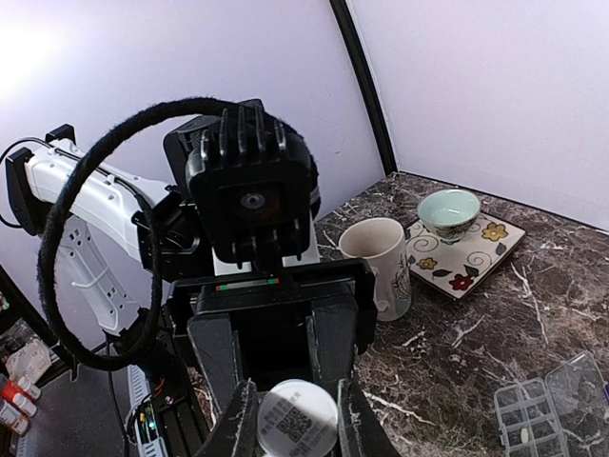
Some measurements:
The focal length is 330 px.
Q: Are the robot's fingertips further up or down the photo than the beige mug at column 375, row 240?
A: down
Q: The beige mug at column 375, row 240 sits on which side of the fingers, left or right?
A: right
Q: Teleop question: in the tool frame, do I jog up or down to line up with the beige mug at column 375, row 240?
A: down
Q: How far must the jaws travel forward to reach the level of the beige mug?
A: ~35.6 centimetres
